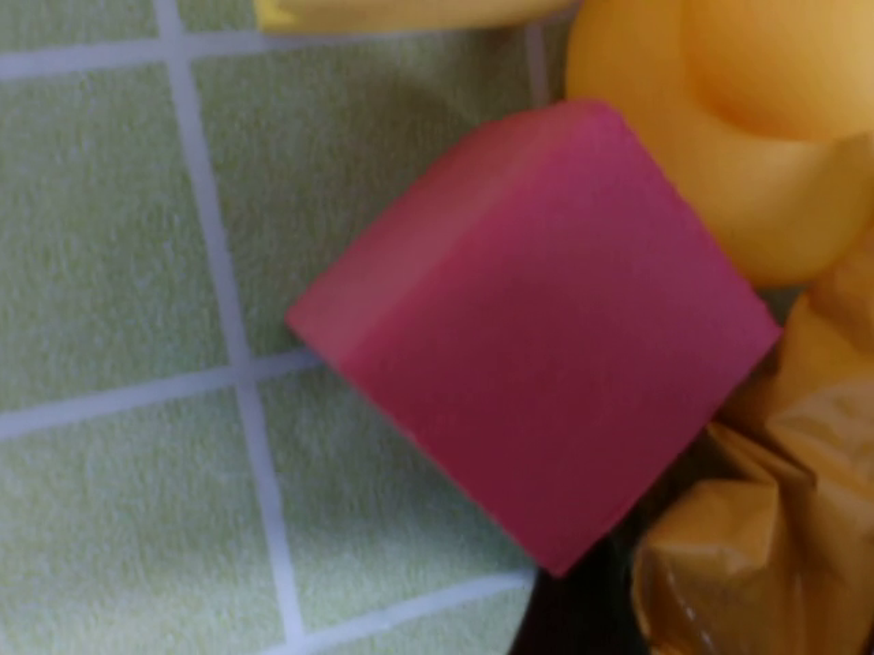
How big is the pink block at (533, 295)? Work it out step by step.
True size ≈ 4.8 cm
Endpoints: (416, 184), (688, 443)
Apparent size = √((688 − 416)² + (443 − 184)²) = 376 px
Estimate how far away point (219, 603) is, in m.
0.113
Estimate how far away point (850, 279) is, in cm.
10.0
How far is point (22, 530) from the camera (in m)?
0.104
